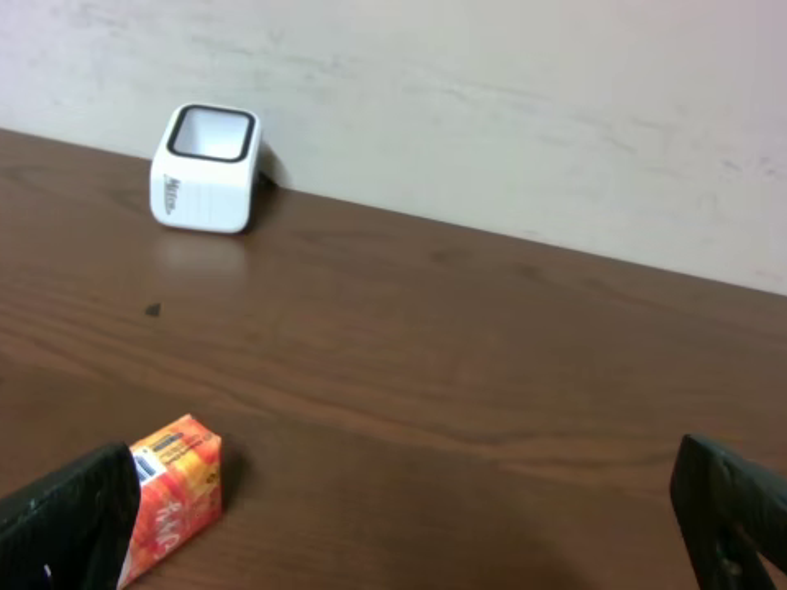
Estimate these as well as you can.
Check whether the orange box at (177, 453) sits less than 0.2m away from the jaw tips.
yep

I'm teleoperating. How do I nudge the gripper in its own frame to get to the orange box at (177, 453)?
left 0.092m, down 0.082m, forward 0.101m

